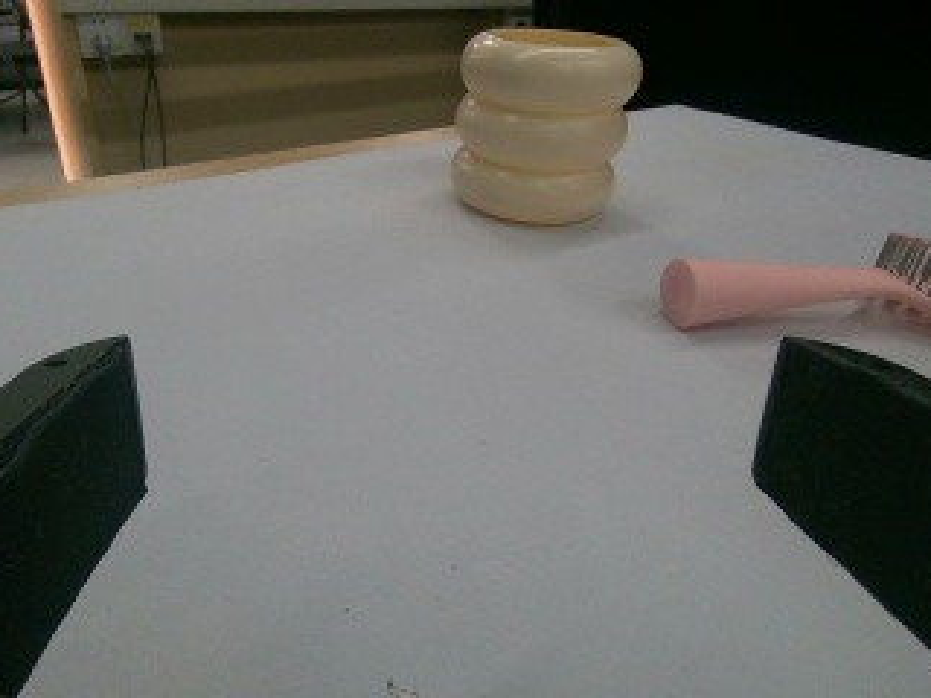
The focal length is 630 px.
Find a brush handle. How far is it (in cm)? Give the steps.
Location: (714, 289)
Edge pixels: (661, 293), (897, 293)
Size in pixels = 897 - 661 = 236 px
True size ≈ 10.9 cm
Distance from the camera = focal length * true size / size in pixels = 630 * 10.9 / 236 = 29.1 cm
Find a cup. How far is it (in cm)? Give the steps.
Location: (551, 79)
Edge pixels: (455, 117), (626, 134)
Size in pixels = sqrt((626 - 455)^2 + (134 - 117)^2) = 172 px
True size ≈ 10.0 cm
Distance from the camera = focal length * true size / size in pixels = 630 * 10.0 / 172 = 36.6 cm
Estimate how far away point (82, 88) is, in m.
1.396
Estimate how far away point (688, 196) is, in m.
0.445
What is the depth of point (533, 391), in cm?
24.6
